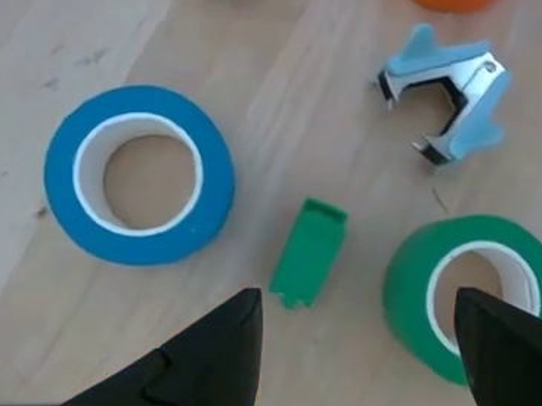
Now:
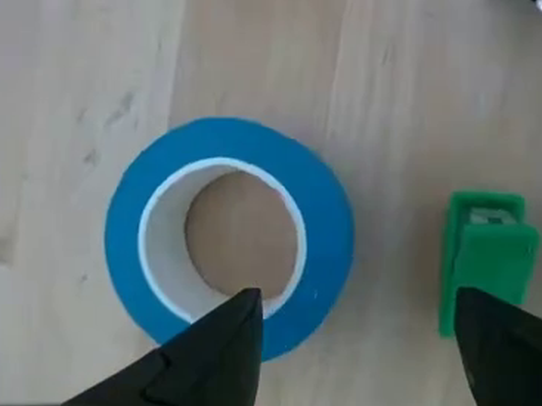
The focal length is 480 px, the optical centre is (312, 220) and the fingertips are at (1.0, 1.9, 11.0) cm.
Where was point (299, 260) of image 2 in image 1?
[190, 202]
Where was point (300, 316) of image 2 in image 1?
[178, 242]
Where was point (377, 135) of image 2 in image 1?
[271, 145]
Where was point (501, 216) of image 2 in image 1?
[329, 219]
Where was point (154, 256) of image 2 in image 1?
[84, 173]
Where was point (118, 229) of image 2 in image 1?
[64, 141]
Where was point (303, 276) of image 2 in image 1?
[187, 216]
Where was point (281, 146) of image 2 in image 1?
[206, 124]
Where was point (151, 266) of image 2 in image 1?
[80, 176]
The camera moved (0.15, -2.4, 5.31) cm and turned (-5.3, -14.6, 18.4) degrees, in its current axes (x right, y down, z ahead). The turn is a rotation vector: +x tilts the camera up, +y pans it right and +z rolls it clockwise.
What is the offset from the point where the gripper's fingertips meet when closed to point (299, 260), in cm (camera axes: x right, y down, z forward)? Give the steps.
Same point in image 1: (190, 202)
Lens distortion: small
Corrected for the turn = (190, 202) rotated by (5.3, 14.6, -18.4) degrees = (306, 178)
Disparity in y = 178 − 260 = -82 px
Pixels from centre = 178 − 220 = -42 px
Depth = (focal length × move down − pixels from centre × move ahead) ÷ disparity = (480 × (-2.4) − (-42) × 5.31) ÷ (-82) = (-1152 − (-223.02)) ÷ (-82) = -928.98 ÷ (-82) = 11.3 cm
Right of the camera = (x − centre x) × depth ÷ focal length = (299 − 312) × 11.3 ÷ 480 = -0.3 cm
Down from the camera = (y − centre y) × depth ÷ focal length = (260 − 220) × 11.3 ÷ 480 = 0.9 cm
Offset = (right, down, depth) − fingertips = (-0.3, 0.9, 11.3) − (1.0, 1.9, 11.0) = (-1.3, -1.0, 0.3) cm
Between the fingers? maybe
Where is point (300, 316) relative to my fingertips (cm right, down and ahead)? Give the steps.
Same point in image 1: (178, 242)
Lens distortion: small
Corrected for the turn = (178, 242) rotated by (5.3, 14.6, -18.4) degrees = (308, 219)
Disparity in y = 219 − 316 = -97 px
Pixels from centre = 219 − 220 = -1 px
Depth = (focal length × move down − pixels from centre × move ahead) ÷ disparity = (480 × (-2.4) − (-1) × 5.31) ÷ (-97) = (-1152 − (-5.31)) ÷ (-97) = -1146.69 ÷ (-97) = 11.8 cm
Right of the camera = (x − centre x) × depth ÷ focal length = (300 − 312) × 11.8 ÷ 480 = -0.3 cm
Down from the camera = (y − centre y) × depth ÷ focal length = (316 − 220) × 11.8 ÷ 480 = 2.4 cm
Offset = (right, down, depth) − fingertips = (-0.3, 2.4, 11.8) − (1.0, 1.9, 11.0) = (-1.3, 0.5, 0.8) cm
Between the fingers? maybe
